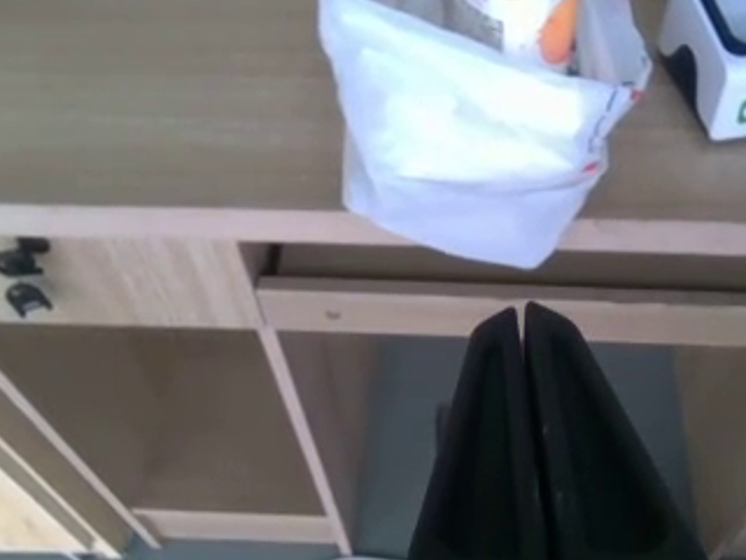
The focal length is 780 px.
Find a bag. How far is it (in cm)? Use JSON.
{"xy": [474, 162], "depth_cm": 41.9}
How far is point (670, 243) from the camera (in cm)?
50.9
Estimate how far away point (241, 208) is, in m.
0.50
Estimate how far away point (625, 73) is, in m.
0.45
